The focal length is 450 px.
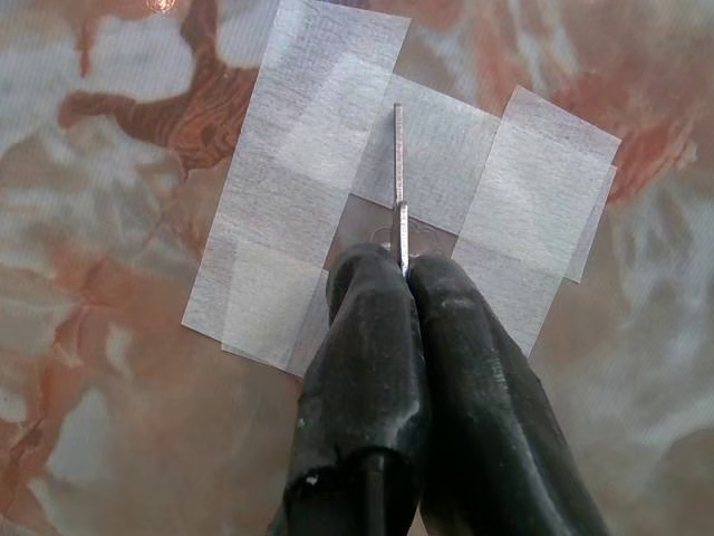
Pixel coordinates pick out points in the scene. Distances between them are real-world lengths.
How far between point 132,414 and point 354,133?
108mm

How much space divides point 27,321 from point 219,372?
2.28 inches

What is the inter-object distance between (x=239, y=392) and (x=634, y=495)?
135 millimetres

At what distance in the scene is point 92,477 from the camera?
14.2 cm

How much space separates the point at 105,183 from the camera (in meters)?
0.126

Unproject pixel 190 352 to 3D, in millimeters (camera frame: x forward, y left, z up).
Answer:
(135, 49, -27)

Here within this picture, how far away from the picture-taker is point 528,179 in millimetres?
128

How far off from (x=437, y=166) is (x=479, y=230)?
0.022m

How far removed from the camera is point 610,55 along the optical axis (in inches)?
4.88

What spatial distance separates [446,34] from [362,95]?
28mm

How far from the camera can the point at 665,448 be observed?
0.479 feet

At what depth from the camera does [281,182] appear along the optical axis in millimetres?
126

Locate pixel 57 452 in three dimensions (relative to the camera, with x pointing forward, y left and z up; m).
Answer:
(0.140, 0.092, -0.060)

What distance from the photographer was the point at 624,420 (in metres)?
0.143

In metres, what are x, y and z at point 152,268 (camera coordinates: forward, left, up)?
(0.130, 0.058, -0.002)

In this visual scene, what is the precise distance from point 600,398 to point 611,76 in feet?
0.318

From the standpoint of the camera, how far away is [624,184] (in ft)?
0.426

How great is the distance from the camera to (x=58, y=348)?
5.28 inches
